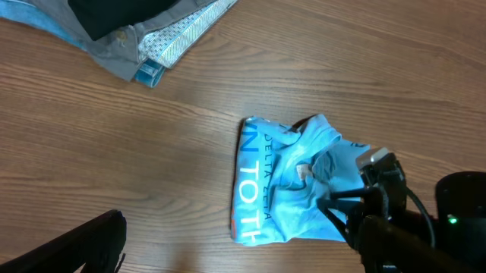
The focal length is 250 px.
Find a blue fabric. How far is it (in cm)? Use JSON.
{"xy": [296, 164], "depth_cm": 41.8}
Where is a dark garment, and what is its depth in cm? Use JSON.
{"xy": [103, 15], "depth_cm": 27.8}
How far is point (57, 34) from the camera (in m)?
0.342
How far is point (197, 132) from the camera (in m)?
0.420
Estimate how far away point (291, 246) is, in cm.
45.8
